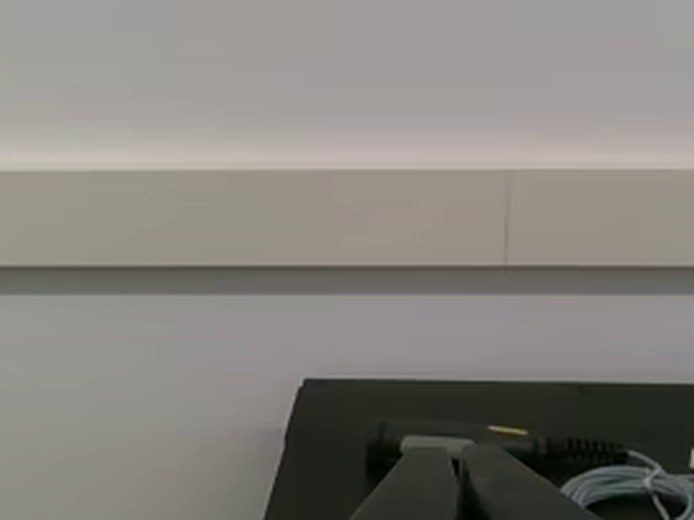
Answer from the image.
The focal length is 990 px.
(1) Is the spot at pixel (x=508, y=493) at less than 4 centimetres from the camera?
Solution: no
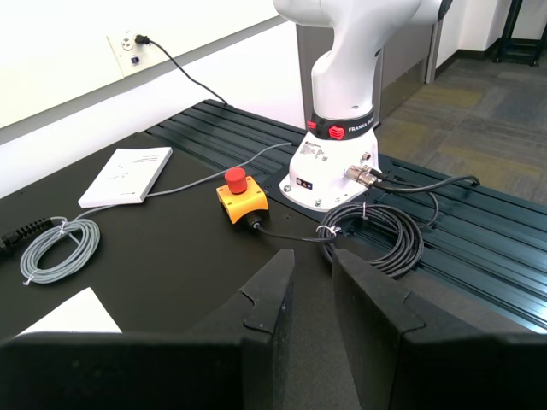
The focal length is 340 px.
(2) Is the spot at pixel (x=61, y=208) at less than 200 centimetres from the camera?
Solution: yes
